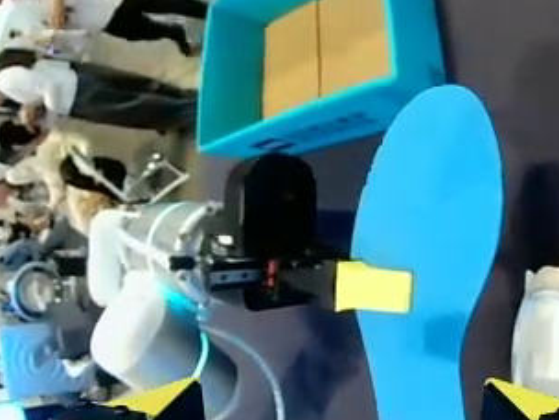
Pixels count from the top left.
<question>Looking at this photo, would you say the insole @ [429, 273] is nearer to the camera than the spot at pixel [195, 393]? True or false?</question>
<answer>False</answer>
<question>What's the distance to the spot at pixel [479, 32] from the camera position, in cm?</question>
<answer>42.4</answer>
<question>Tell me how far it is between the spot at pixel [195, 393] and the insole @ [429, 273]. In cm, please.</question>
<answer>13.2</answer>
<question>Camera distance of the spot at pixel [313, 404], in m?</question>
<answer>0.599</answer>
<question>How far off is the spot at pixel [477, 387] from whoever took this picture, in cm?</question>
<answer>40.1</answer>
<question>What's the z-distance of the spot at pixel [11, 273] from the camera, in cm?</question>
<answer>253.3</answer>
